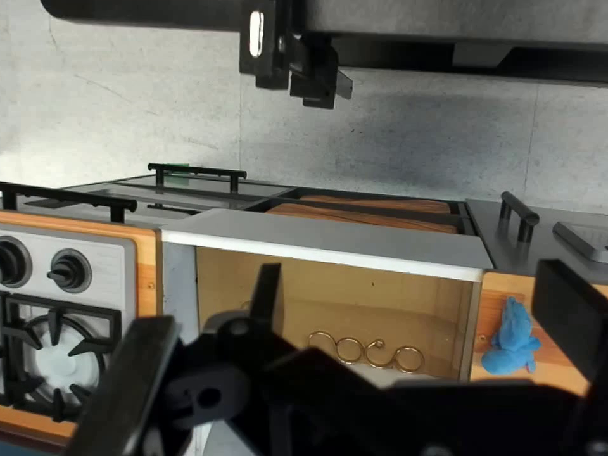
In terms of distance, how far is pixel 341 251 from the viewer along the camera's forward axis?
47.6 cm

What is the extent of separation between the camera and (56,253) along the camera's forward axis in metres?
0.564

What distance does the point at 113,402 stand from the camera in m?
0.091

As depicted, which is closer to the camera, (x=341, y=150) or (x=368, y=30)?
(x=368, y=30)

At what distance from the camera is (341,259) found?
0.469 metres

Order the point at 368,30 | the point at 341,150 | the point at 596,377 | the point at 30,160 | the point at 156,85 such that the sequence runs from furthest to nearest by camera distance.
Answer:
1. the point at 30,160
2. the point at 156,85
3. the point at 341,150
4. the point at 368,30
5. the point at 596,377

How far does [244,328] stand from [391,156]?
928mm

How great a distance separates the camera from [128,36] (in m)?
1.147

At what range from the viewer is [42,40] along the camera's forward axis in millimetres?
1226

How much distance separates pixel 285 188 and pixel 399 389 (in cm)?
95.8

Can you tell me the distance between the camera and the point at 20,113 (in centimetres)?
128.8

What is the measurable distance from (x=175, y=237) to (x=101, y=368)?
192 mm

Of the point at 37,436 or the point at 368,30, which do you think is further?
the point at 37,436

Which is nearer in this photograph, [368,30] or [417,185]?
[368,30]

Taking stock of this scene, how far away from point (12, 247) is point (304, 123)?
640mm

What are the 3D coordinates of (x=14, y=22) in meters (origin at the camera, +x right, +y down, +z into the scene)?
(-0.732, -0.523, 1.240)

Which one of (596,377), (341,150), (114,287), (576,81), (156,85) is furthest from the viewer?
(156,85)

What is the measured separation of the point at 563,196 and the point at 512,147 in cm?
14.2

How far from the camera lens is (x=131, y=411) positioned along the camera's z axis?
0.088 m

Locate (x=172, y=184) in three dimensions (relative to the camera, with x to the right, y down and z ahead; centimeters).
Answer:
(-27.0, -9.0, 98.2)

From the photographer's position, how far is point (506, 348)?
0.404 meters

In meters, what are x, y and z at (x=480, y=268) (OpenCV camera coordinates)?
(0.167, 0.039, 0.429)

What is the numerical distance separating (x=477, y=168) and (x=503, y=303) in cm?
59.9
